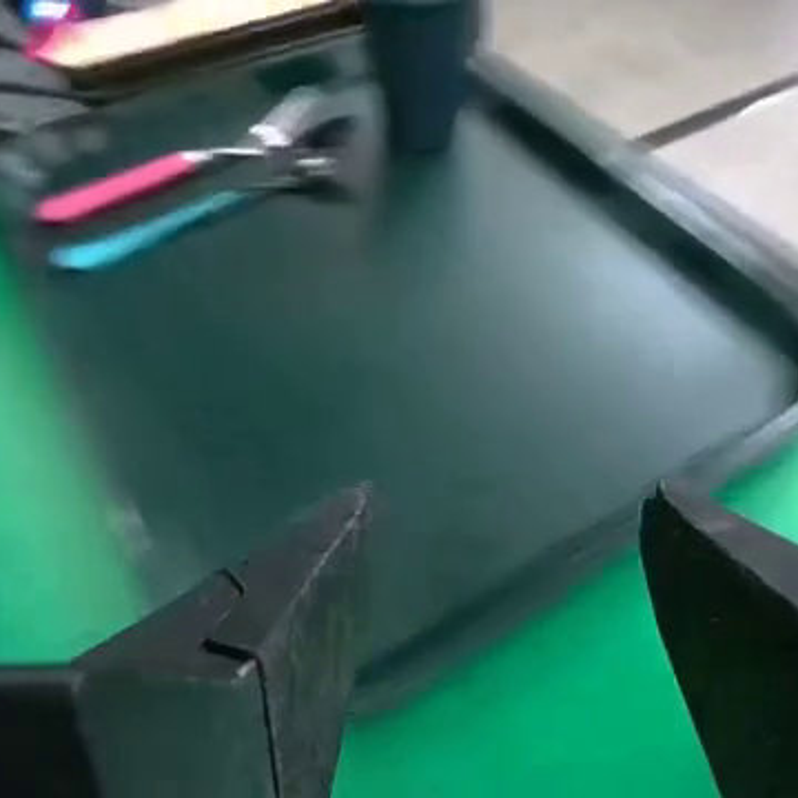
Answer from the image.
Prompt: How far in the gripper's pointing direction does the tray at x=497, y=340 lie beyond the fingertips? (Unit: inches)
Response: Estimated 11 inches.

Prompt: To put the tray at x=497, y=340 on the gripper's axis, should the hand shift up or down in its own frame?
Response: It's down in the gripper's frame.

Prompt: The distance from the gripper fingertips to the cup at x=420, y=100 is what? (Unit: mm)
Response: That's about 419 millimeters.

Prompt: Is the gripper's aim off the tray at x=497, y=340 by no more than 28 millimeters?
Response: No.

